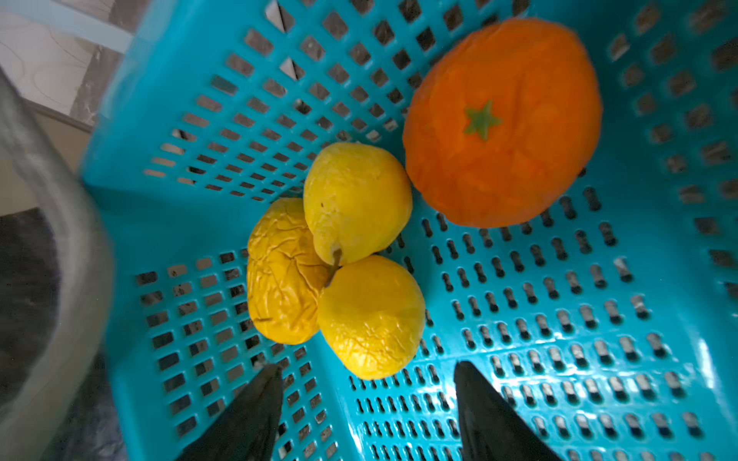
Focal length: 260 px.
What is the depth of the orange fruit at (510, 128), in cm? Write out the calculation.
Physical size ≈ 5.7 cm
Edges: (443, 56), (567, 189)
Size in pixels = sqrt((567 - 443)^2 + (189 - 56)^2) = 182 px
Distance = focal length * physical size / size in pixels = 260 * 5.7 / 182 = 8.1 cm
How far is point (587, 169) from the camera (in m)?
0.11
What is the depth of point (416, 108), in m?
0.09
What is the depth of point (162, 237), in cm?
14.7
